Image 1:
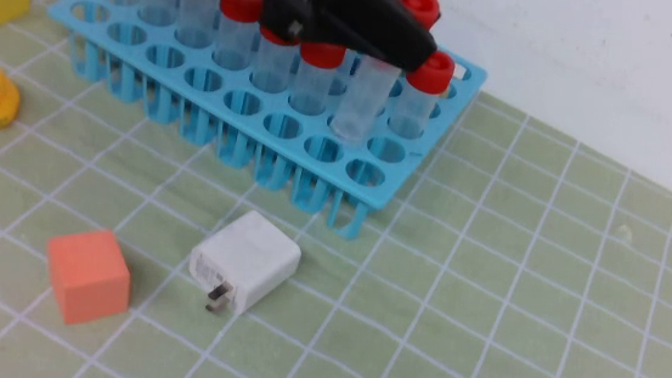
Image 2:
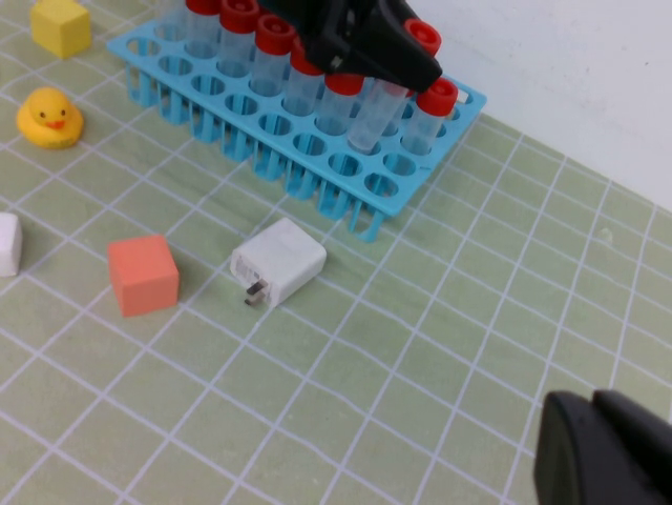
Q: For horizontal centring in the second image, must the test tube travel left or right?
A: left
